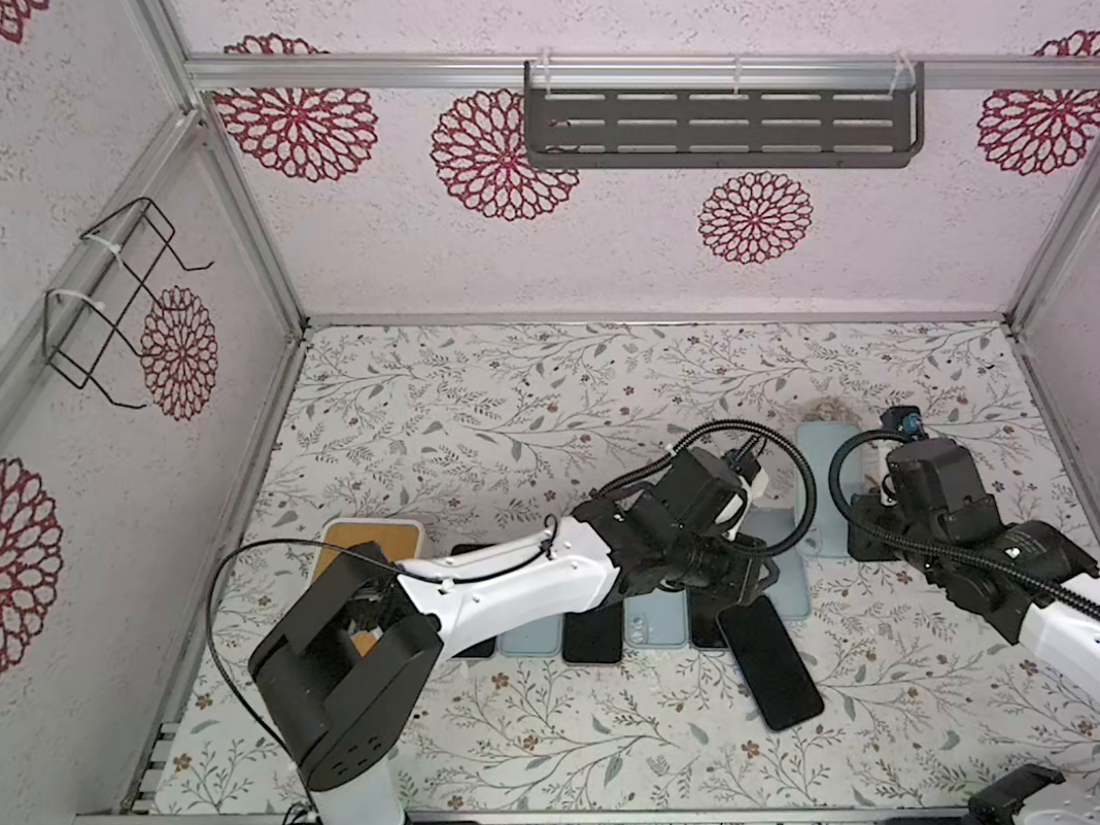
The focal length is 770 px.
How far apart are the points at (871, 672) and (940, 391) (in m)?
0.46
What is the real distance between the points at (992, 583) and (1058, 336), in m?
0.80
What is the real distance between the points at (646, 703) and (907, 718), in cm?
29.1
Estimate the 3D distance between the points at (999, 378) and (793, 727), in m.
0.64
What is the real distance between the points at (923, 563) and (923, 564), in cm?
0.1
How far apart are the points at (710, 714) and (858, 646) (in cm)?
19.7
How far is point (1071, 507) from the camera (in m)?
1.03
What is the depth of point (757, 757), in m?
0.83
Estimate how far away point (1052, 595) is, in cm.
52.9
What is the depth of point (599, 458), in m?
1.07
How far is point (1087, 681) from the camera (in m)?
0.51
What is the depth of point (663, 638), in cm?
90.2
